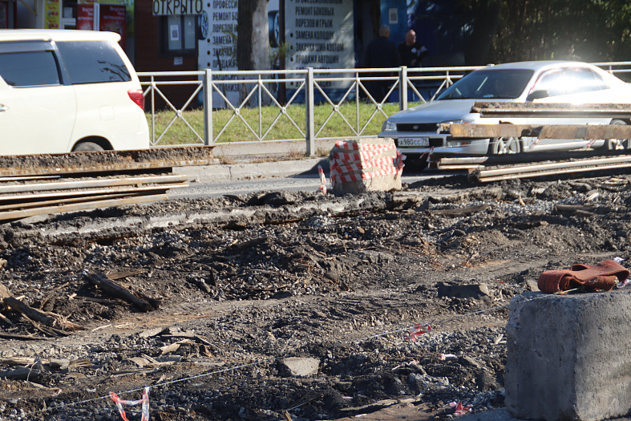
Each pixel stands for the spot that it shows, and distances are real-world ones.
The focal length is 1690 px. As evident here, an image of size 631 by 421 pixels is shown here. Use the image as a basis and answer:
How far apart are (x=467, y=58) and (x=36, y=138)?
110 ft

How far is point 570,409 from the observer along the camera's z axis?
7.72 m

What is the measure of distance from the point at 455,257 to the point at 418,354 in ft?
20.1

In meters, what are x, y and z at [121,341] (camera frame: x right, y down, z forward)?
(-1.27, 0.85, 11.03)

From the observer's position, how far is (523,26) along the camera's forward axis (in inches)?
2077

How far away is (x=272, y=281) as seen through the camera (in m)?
14.1

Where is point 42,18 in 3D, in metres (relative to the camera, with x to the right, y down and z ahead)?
(-9.76, -6.89, 60.53)

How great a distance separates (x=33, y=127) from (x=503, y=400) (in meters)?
12.9

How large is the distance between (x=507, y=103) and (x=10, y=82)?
237 inches

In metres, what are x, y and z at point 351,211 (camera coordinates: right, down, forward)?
(0.41, 0.01, 19.10)

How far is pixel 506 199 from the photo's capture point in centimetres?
2136

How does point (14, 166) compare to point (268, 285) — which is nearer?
point (268, 285)

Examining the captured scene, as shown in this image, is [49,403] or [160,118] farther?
[160,118]

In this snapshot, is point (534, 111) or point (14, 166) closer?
point (14, 166)

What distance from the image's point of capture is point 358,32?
171 feet

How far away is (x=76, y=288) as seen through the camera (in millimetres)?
13343

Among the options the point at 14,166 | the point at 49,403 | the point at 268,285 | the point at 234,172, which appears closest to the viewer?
the point at 49,403

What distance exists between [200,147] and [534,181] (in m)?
5.84

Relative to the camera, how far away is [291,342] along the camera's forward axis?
1106 centimetres

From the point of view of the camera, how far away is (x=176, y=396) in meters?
8.73

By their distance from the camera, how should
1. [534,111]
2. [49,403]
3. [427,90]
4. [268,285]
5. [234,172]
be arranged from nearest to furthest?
1. [49,403]
2. [268,285]
3. [534,111]
4. [234,172]
5. [427,90]

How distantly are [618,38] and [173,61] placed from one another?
14.0 meters

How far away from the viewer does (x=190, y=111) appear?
1273 inches
